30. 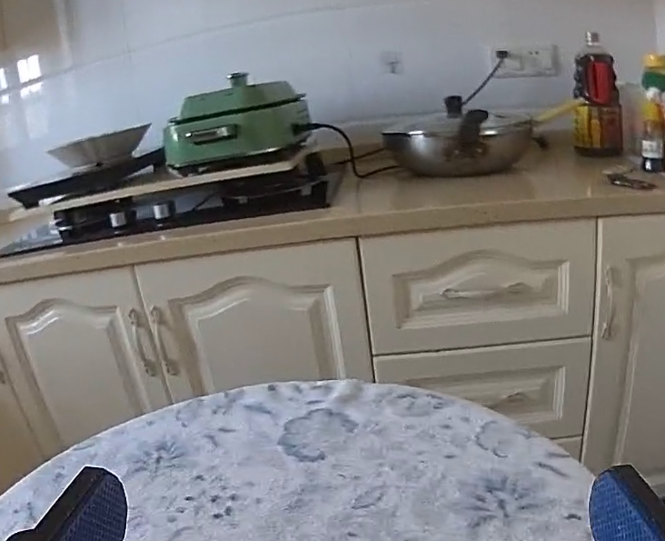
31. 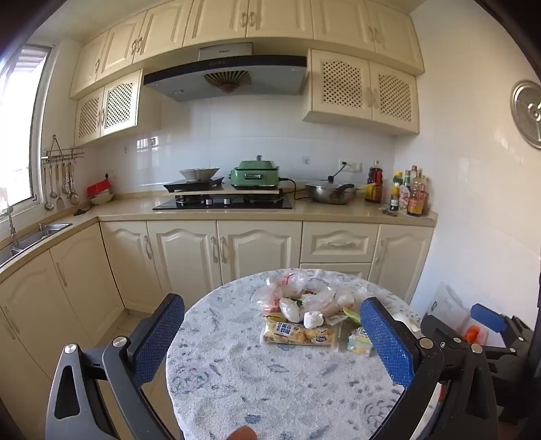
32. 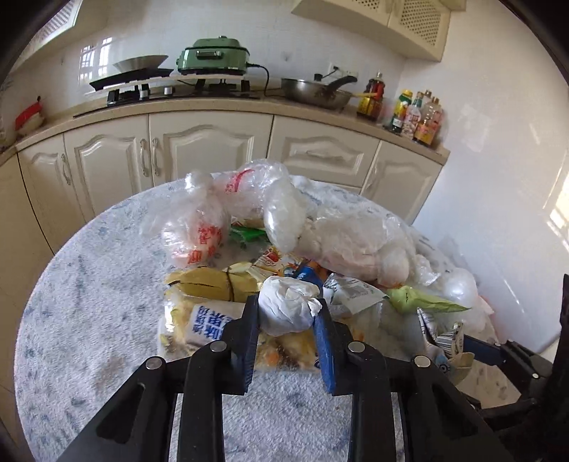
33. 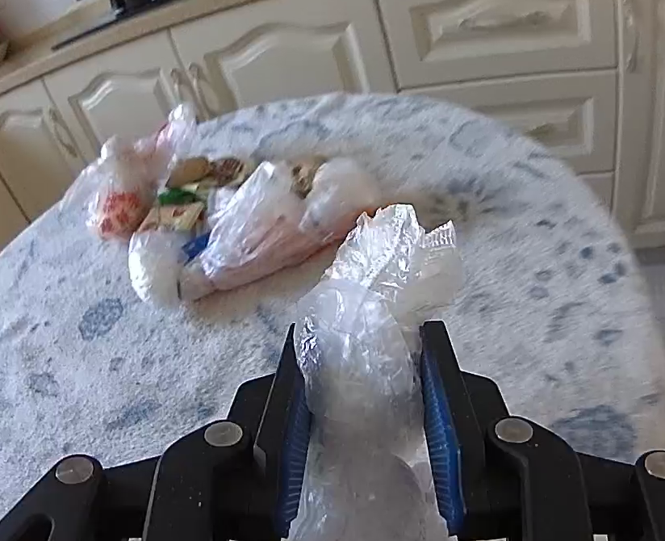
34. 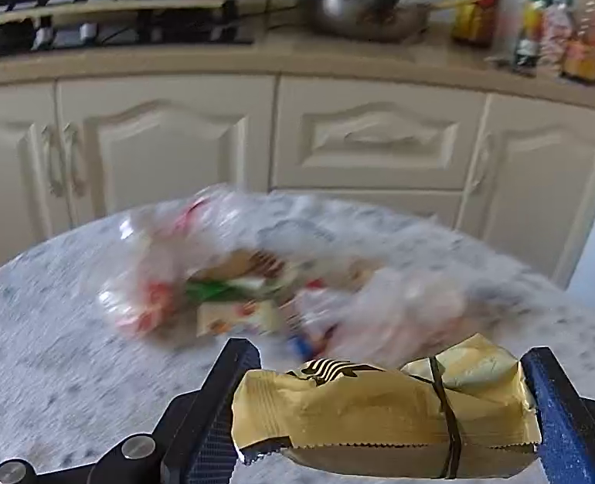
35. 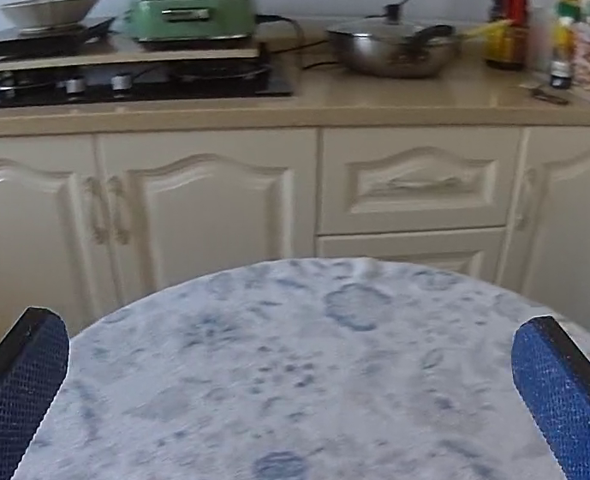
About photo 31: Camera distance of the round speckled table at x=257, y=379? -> Approx. 1.0 feet
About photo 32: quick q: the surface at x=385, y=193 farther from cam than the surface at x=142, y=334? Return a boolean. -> True
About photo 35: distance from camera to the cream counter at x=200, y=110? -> Approx. 3.1 feet
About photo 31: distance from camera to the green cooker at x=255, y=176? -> Approx. 3.2 feet
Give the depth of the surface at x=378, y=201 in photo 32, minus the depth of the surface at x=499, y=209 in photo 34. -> -0.5 feet
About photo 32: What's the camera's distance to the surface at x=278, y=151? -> Approx. 2.1 feet
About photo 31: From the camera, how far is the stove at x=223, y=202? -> Approx. 3.6 feet
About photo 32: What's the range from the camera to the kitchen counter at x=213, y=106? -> Approx. 1.7 feet
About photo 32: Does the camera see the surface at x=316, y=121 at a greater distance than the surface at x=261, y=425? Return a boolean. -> True
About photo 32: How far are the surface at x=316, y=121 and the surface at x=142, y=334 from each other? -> Approx. 2.2 feet
